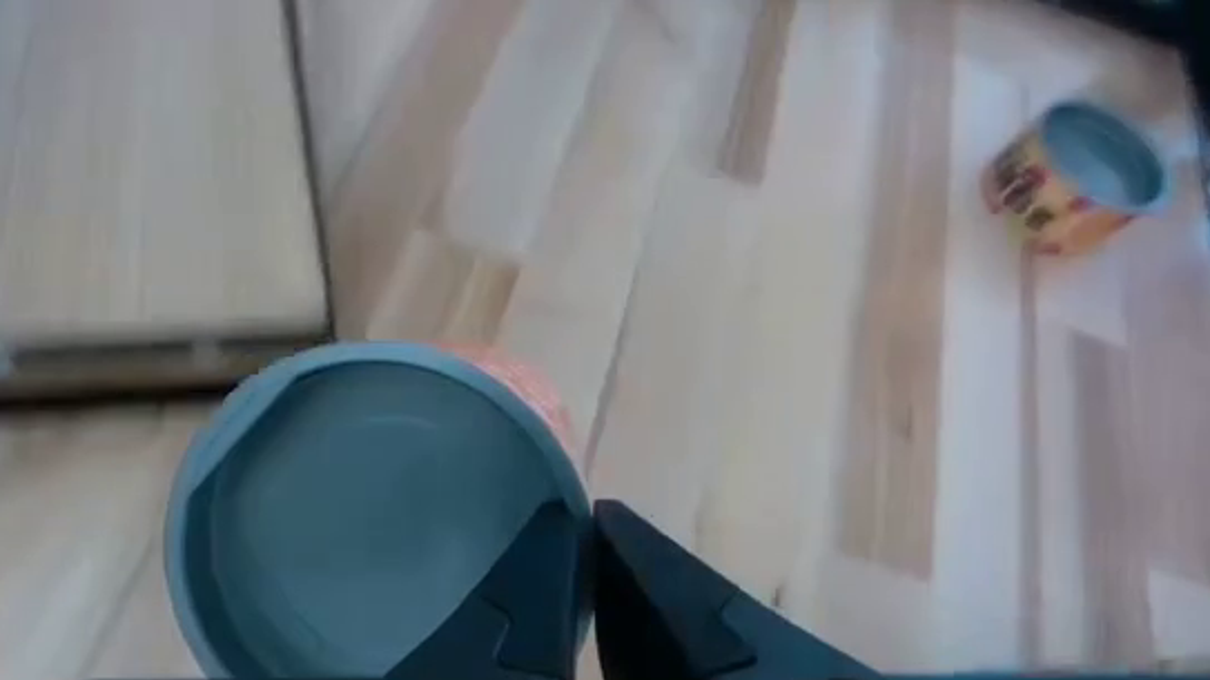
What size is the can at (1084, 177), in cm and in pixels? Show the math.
Physical size ~ 7.0 cm
Edge pixels: (1024, 238), (1136, 126)
Apparent size = sqrt((1136 - 1024)**2 + (238 - 126)**2) = 158 px
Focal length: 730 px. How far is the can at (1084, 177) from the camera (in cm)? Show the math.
Distance from the camera = focal length * physical size / apparent size = 730 * 7.0 / 158 = 32.3 cm
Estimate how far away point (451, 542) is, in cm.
11.9
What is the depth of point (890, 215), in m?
0.326
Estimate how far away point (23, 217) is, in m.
0.210
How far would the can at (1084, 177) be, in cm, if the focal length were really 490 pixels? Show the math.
Distance from the camera = focal length * physical size / apparent size = 490 * 7.0 / 158 = 21.7 cm
